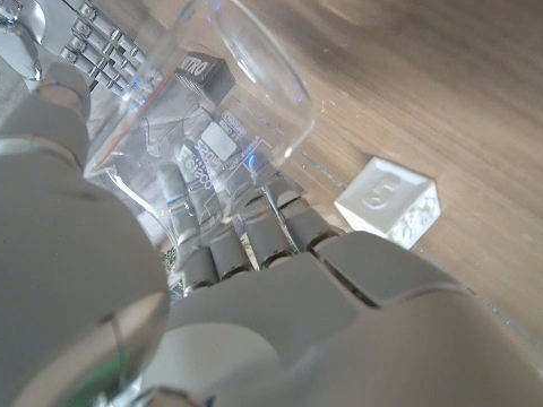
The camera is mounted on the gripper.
In this picture, how far from the camera is pixel column 319, row 17 in cm? Number only.
15.7

What is the direct line distance between pixel column 464, row 204 and pixel column 346, row 204 in cm? Number only.
8.0

Give a pixel on a white box, and its distance along the optical axis in cm. If it isn't there, say "null".
column 388, row 202, 22.3 cm

